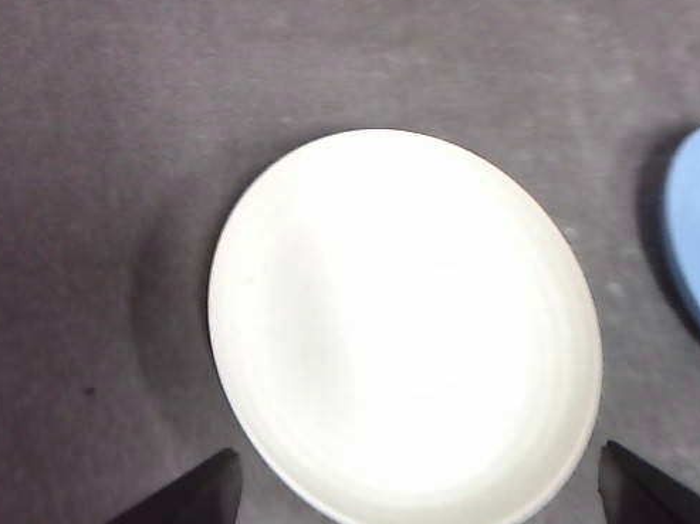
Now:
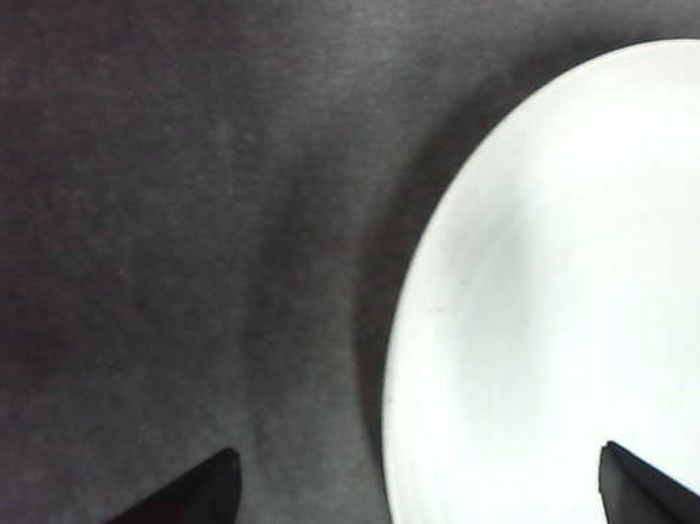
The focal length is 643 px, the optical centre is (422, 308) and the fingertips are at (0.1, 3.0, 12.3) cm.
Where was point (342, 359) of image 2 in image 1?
[192, 312]
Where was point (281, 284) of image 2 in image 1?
[151, 270]
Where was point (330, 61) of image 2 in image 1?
[174, 156]
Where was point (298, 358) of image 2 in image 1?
[165, 311]
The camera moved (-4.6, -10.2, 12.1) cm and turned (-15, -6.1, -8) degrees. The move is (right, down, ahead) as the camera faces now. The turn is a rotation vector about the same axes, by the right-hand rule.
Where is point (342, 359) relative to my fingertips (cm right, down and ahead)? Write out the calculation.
Same point in image 1: (192, 312)
Lens distortion: small
With the camera's turn undone = (192, 312) rotated by (15, 6.1, 8) degrees = (273, 115)
Parallax in y = 115 - 359 = -244 px
Pixels from centre = 115 - 308 = -193 px
Depth = (focal length * move down - pixels from centre * move ahead) / parallax = (643 * (-10.2) - (-193) * 12.1) / (-244) = (-6558.6 - (-2335.3)) / (-244) = -4223.3 / (-244) = 17.3 cm
Right of the camera = (x - centre x) * depth / focal length = (342 - 422) * 17.3 / 643 = -2.2 cm
Down from the camera = (y - centre y) * depth / focal length = (359 - 308) * 17.3 / 643 = 1.4 cm
Offset = (right, down, depth) - fingertips = (-2.2, 1.4, 17.3) - (0.1, 3.0, 12.3) = (-2.3, -1.6, 5.0) cm
Would the fingertips close on that exact spot? no
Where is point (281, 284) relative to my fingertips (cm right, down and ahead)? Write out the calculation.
Same point in image 1: (151, 270)
Lens distortion: small
With the camera's turn undone = (151, 270) rotated by (15, 6.1, 8) degrees = (235, 65)
Parallax in y = 65 - 284 = -219 px
Pixels from centre = 65 - 308 = -243 px
Depth = (focal length * move down - pixels from centre * move ahead) / parallax = (643 * (-10.2) - (-243) * 12.1) / (-219) = (-6558.6 - (-2940.3)) / (-219) = -3618.3 / (-219) = 16.5 cm
Right of the camera = (x - centre x) * depth / focal length = (281 - 422) * 16.5 / 643 = -3.6 cm
Down from the camera = (y - centre y) * depth / focal length = (284 - 308) * 16.5 / 643 = -0.6 cm
Offset = (right, down, depth) - fingertips = (-3.6, -0.6, 16.5) - (0.1, 3.0, 12.3) = (-3.7, -3.6, 4.2) cm
Would the fingertips close on that exact spot? no
